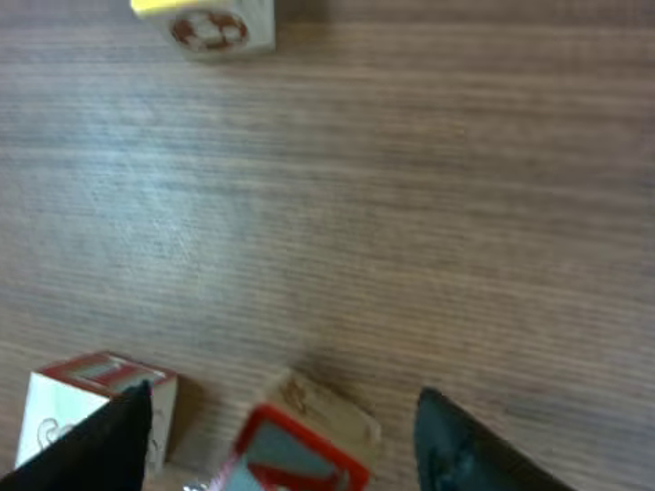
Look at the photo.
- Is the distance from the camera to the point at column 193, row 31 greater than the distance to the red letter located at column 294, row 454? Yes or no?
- yes
